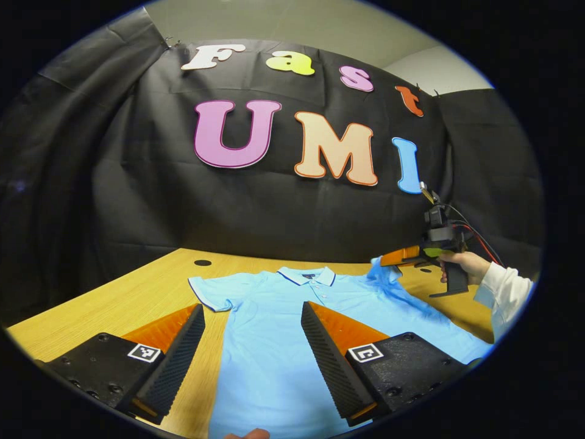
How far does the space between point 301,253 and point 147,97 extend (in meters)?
0.998

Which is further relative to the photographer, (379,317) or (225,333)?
(379,317)

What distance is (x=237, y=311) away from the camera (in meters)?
0.287

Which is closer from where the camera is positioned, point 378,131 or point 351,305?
point 351,305

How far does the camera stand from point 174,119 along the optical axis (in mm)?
554

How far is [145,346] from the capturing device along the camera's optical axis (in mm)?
52

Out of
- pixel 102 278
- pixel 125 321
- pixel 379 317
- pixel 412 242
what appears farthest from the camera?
pixel 412 242

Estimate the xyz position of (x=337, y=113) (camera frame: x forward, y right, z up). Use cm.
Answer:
(67.7, 20.5, 48.7)

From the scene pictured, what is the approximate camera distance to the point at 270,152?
2.093 feet

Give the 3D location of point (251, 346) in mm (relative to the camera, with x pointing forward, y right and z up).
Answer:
(198, -44, -186)

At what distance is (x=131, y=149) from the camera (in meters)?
0.521

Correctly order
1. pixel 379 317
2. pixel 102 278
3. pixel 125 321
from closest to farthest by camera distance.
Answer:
pixel 125 321
pixel 379 317
pixel 102 278

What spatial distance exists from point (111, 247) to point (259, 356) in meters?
0.745

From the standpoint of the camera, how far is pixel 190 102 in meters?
0.561

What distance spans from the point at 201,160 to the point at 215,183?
108mm

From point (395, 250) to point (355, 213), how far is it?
11.12 inches

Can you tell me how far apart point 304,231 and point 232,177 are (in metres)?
0.325

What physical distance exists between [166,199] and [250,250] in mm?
369

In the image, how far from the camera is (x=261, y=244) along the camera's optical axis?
66.5 centimetres

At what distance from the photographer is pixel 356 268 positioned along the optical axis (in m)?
0.670

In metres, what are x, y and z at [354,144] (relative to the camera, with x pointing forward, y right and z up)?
(0.694, 0.256, 0.332)

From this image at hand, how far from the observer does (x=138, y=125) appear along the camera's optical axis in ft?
1.691

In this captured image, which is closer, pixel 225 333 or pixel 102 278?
pixel 225 333
